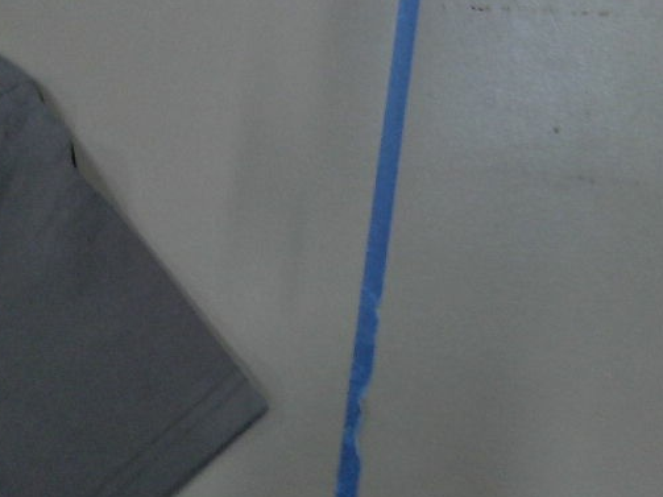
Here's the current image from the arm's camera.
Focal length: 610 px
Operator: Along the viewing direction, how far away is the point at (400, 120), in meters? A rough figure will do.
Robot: ~0.29 m
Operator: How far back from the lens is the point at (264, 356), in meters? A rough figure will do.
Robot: ~0.29 m
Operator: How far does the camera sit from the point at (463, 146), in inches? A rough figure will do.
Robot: ~11 in
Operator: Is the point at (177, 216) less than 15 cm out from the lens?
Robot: no
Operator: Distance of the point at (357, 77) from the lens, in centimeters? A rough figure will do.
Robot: ~30 cm
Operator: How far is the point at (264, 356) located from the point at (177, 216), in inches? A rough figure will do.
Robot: ~3 in
